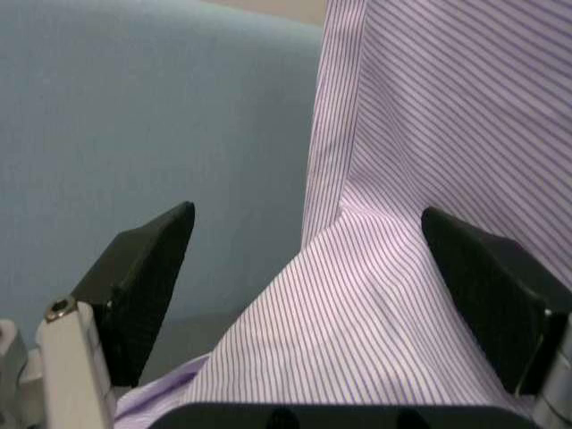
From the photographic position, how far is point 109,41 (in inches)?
14.86

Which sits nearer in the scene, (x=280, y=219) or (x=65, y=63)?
(x=65, y=63)

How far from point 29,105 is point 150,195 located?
16.3 centimetres

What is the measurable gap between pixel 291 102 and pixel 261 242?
0.647 feet

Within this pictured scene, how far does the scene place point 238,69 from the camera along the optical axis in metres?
0.45

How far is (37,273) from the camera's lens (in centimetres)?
40.3

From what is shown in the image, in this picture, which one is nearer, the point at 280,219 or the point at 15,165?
the point at 15,165

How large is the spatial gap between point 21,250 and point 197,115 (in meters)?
0.28

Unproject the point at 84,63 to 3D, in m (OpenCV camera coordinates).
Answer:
(-0.258, -0.148, 0.373)

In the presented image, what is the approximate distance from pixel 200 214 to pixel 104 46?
0.720 feet

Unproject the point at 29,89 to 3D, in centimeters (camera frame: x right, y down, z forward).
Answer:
(-31.7, -11.8, 35.9)

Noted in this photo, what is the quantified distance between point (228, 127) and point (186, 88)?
75 mm

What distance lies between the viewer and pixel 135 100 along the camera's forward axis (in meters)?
0.41

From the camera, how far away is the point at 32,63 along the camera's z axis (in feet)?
1.16

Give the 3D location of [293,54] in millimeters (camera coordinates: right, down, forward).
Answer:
(17, -202, 482)

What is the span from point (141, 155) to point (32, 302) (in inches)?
8.55

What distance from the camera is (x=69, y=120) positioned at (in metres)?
0.38

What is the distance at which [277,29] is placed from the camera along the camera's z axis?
0.47 meters

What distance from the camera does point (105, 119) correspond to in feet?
1.30

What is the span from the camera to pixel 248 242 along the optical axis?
0.53 meters

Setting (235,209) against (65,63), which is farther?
(235,209)
